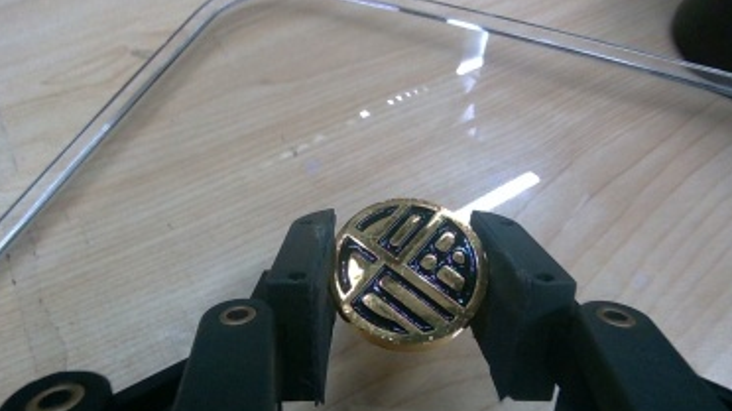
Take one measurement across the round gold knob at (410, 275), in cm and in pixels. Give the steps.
Actual size ≈ 3.2 cm
Endpoints: (410, 199), (410, 345)
Size in the image = 345 - 199 = 146 px
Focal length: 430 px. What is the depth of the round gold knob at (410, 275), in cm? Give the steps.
Distance from the camera = focal length * actual size / size in the image = 430 * 3.2 / 146 = 9.4 cm
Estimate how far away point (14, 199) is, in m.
0.149
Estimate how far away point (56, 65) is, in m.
0.182
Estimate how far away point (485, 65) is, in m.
0.178
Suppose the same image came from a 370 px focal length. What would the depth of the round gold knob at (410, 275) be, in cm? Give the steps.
Distance from the camera = focal length * actual size / size in the image = 370 * 3.2 / 146 = 8.1 cm
